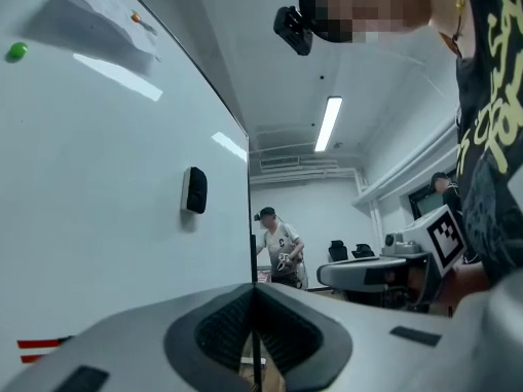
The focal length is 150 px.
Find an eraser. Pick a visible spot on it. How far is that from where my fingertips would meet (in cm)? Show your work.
Where the fingertips would meet: pixel (262, 280), depth: about 11.0 cm
Eraser: pixel (194, 188), depth: about 34.1 cm
Ahead = object depth - fingertip depth = 34.1 - 11.0 = 23.1 cm
Right of the fingertips: about -13.9 cm
Down from the fingertips: about -10.0 cm
Total distance = sqrt(ahead^2 + right^2 + down^2) = sqrt(23.1^2 + (-13.9)^2 + (-10.0)^2) = 28.8 cm
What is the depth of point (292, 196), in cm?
396.8
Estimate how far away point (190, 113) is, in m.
0.40
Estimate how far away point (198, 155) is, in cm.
42.5
